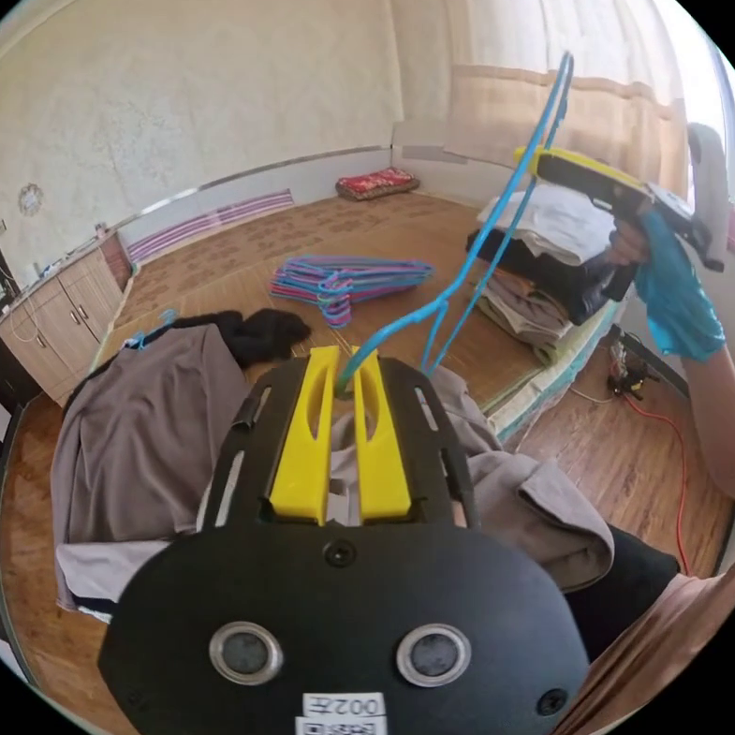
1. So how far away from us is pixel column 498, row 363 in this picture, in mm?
In camera coordinates, pixel column 498, row 363 has a depth of 545 mm.
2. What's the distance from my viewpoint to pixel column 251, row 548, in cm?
In this image, the depth of pixel column 251, row 548 is roughly 4.8 cm.
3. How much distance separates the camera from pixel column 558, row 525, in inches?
The distance between the lens and pixel column 558, row 525 is 9.8 in.
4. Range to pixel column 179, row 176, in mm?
Measured from the camera, pixel column 179, row 176 is 1185 mm away.
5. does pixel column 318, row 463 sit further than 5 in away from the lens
no
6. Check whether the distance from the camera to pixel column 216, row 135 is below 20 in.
no
